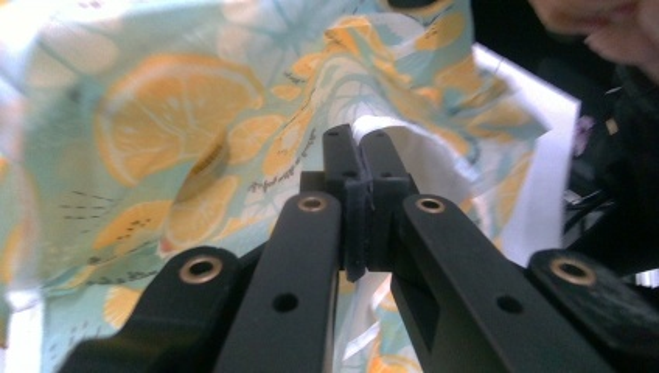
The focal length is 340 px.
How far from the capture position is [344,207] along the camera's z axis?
0.085m

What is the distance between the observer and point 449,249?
0.199ft

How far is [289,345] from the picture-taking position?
1.69 inches

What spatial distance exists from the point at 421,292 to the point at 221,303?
0.140 ft

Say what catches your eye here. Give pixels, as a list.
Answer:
- cloth [195,140]

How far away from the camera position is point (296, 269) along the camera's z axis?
5.6 cm

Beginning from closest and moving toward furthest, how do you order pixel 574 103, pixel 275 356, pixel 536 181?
1. pixel 275 356
2. pixel 536 181
3. pixel 574 103

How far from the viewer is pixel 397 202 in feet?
0.273

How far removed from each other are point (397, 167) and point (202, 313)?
0.190ft

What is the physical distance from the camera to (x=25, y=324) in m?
0.166

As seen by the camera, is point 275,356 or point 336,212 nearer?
point 275,356

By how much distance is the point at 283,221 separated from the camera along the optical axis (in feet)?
0.224

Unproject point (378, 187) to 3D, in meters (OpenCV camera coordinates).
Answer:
(0.012, 0.000, 0.082)

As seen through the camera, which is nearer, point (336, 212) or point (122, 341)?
point (122, 341)

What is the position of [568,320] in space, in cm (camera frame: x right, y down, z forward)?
(3.6, 2.0, 5.0)

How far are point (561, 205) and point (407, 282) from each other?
1.034 ft

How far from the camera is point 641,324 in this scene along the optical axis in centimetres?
4.7
